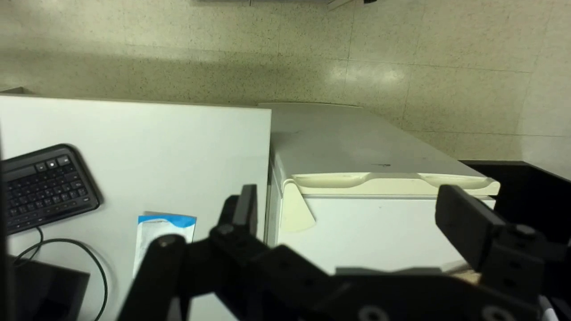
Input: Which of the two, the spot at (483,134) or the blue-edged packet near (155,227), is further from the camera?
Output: The spot at (483,134)
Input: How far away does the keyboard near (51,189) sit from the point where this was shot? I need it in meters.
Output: 0.762 m
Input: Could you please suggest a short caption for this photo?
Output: Overhead view of an indoor workspace
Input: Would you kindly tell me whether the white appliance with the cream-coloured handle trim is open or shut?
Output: It appears to be shut.
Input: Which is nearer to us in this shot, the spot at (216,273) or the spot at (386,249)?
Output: The spot at (216,273)
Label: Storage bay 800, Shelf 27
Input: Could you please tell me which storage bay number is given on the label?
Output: Storage bay 800
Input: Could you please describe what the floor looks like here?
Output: The floor is covered with pale, speckled beige tiles.
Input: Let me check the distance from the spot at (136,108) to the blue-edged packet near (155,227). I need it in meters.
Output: 0.308 m
